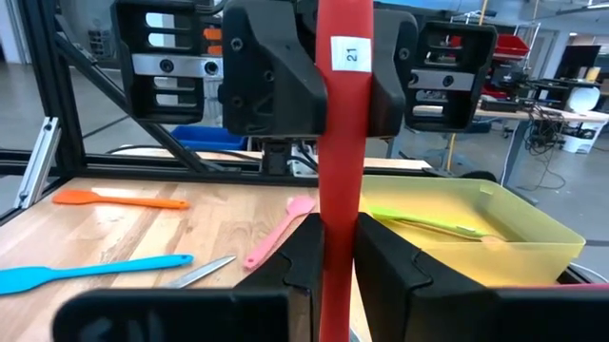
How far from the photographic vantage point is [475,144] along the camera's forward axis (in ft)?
11.947

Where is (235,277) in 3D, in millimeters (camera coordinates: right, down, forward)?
(-82, 121, 349)

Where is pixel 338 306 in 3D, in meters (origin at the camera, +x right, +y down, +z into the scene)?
(0.010, 0.045, 0.101)

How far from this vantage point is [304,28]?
0.509 feet

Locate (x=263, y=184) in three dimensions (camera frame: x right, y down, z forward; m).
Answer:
(-0.082, 0.024, 0.574)

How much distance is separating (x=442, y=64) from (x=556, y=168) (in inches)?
172.17

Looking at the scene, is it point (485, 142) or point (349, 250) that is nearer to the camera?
point (349, 250)

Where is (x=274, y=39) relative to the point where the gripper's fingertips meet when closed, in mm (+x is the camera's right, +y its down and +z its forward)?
(-23, -68, 5)

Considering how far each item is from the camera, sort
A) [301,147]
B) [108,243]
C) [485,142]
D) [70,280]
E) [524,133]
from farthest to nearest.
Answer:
[485,142]
[524,133]
[301,147]
[108,243]
[70,280]

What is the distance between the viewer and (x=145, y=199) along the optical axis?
0.482m

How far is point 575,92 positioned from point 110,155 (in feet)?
15.606

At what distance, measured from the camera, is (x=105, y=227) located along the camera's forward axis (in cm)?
41.4

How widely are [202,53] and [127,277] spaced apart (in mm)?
292

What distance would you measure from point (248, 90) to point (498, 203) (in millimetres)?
496

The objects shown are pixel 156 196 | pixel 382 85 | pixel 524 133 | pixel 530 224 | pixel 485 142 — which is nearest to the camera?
pixel 382 85

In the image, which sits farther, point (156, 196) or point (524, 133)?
point (524, 133)

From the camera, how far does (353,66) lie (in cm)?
8.6

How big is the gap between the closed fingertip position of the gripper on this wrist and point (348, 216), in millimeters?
14

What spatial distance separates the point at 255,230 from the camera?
44.0 cm

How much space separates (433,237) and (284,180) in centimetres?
27.3

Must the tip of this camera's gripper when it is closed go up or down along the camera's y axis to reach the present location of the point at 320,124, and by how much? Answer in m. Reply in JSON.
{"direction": "up", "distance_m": 0.032}

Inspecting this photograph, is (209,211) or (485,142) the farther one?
(485,142)

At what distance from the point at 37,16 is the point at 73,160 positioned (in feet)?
0.731

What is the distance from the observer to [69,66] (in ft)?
1.585

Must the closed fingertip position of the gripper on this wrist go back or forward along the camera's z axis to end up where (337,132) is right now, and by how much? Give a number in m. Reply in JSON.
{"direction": "back", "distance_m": 0.019}

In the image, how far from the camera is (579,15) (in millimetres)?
4555

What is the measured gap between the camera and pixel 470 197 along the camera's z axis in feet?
1.721
